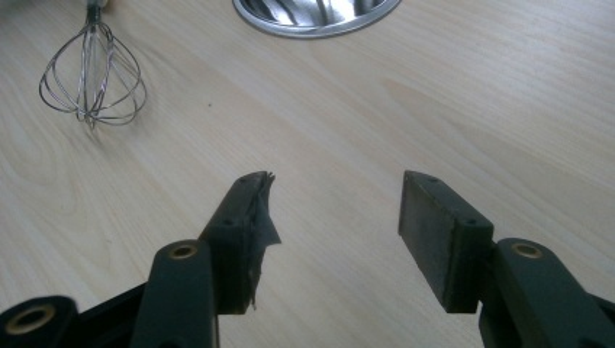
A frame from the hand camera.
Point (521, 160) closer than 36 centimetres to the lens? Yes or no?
yes
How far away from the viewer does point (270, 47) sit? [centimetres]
Depth: 23.7 centimetres.
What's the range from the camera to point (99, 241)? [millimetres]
The camera is 180 millimetres from point (99, 241).
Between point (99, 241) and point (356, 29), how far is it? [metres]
About 0.220 metres, straight-line.
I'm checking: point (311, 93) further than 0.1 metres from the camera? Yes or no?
yes
